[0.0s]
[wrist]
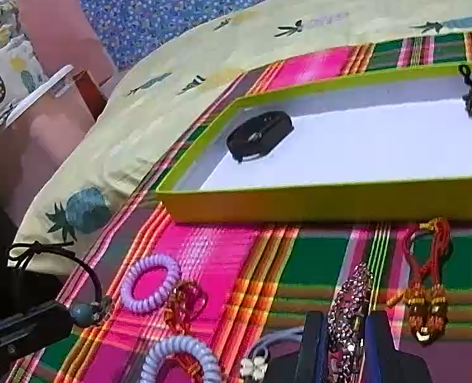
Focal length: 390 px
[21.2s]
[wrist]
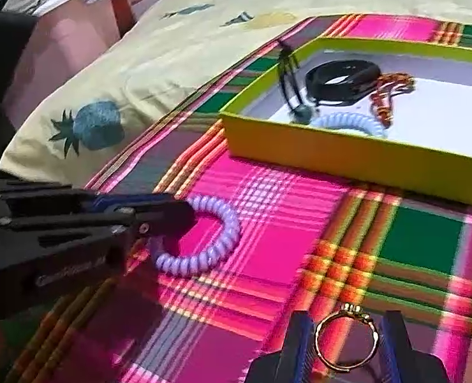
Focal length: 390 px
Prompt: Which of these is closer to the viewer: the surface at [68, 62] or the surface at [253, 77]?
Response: the surface at [253, 77]

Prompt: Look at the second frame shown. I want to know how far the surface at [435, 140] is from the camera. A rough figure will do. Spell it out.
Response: twenty-three centimetres

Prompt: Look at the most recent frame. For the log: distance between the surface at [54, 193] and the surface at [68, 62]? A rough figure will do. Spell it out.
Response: ninety-four centimetres

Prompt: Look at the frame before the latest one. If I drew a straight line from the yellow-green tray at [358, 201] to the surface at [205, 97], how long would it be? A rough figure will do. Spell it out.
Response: sixty-one centimetres

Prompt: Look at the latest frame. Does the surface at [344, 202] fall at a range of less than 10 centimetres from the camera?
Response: no

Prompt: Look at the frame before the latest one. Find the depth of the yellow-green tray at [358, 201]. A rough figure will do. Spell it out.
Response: twenty-two centimetres

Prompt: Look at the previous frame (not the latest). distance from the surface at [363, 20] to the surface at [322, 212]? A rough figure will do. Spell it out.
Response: seventy-five centimetres

